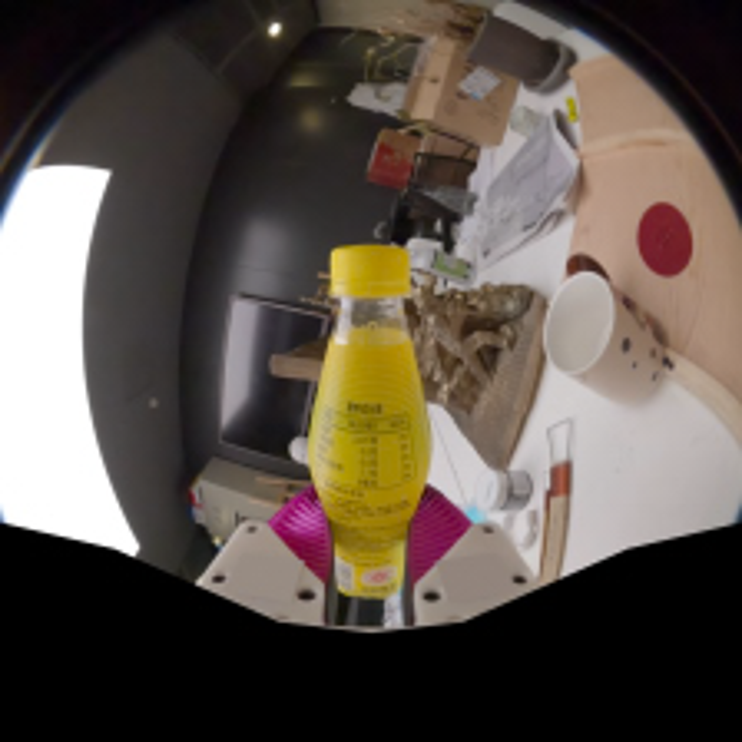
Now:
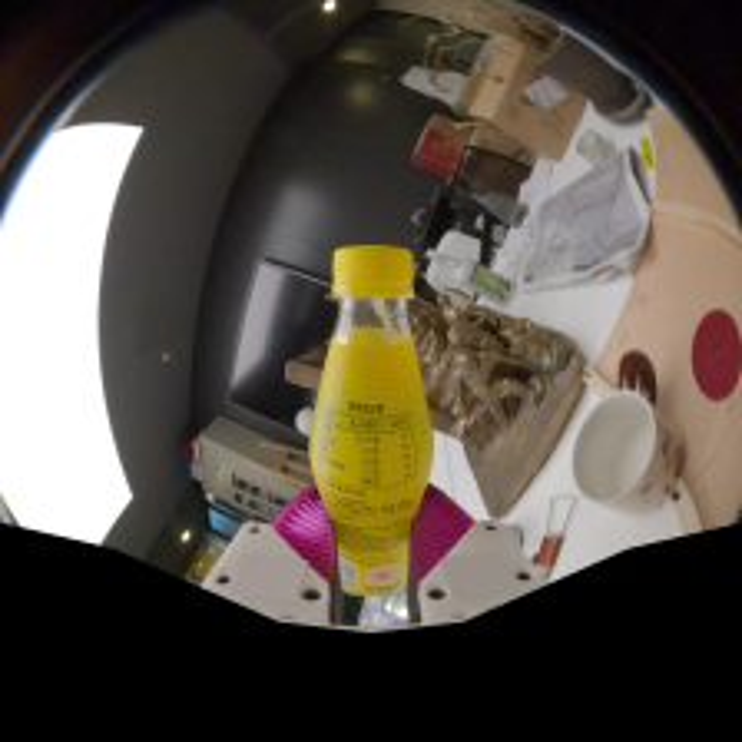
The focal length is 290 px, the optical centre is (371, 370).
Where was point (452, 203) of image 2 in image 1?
[410, 213]
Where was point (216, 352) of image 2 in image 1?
[203, 393]
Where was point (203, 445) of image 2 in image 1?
[202, 488]
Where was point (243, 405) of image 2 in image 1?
[236, 444]
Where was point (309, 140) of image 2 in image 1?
[267, 172]
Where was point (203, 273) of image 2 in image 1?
[180, 316]
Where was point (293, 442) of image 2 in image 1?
[290, 473]
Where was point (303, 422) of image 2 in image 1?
[296, 450]
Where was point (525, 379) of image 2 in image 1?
[495, 329]
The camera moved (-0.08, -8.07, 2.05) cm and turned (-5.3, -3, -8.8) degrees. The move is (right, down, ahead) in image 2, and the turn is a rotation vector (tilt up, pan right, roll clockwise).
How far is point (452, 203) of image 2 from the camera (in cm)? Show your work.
Match in image 1: (410, 213)
Lens distortion: too large to triangulate
Depth by eye ~ 182.6 cm
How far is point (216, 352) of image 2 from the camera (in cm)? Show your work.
Match in image 1: (203, 393)
Lens distortion: too large to triangulate
Depth by eye ~ 270.8 cm
